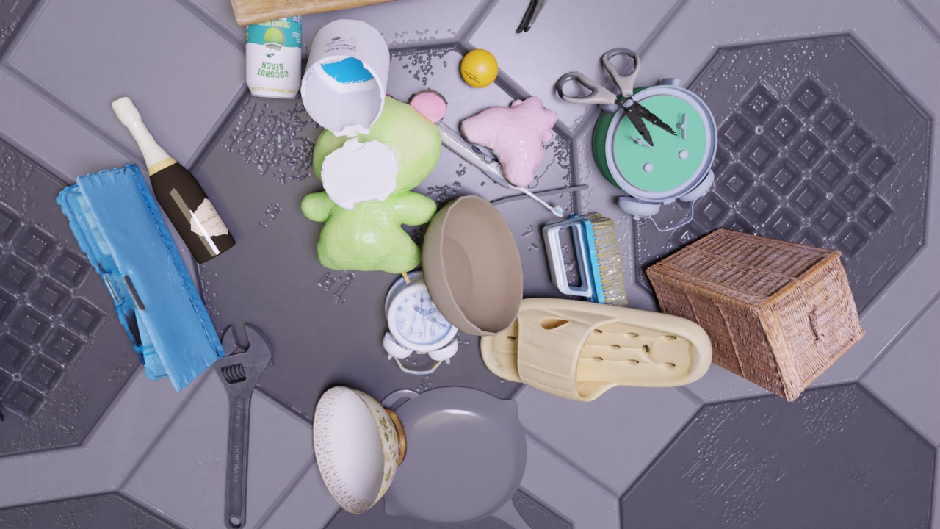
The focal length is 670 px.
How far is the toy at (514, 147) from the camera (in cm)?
73.2
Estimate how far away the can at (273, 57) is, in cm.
68.6
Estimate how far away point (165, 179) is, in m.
0.690
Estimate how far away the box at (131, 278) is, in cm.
69.6
